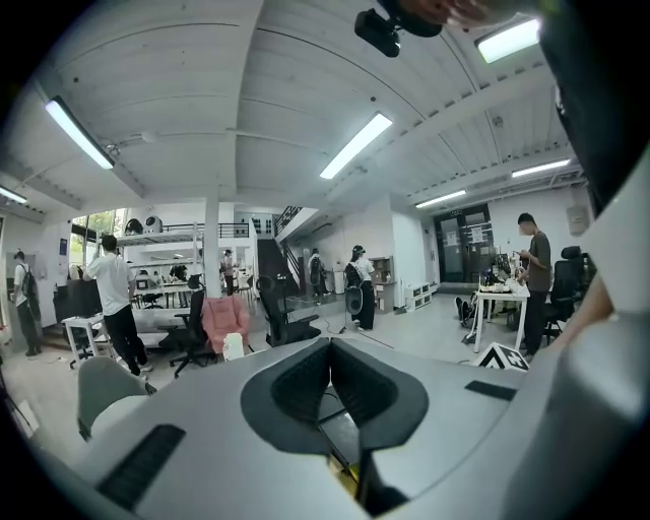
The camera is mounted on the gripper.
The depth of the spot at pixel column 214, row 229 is 237 centimetres.
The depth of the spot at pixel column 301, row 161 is 216 centimetres.
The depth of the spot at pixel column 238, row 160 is 188 centimetres.
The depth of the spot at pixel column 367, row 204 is 389 centimetres.
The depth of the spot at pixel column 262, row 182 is 258 centimetres.
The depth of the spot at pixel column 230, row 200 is 260 centimetres.
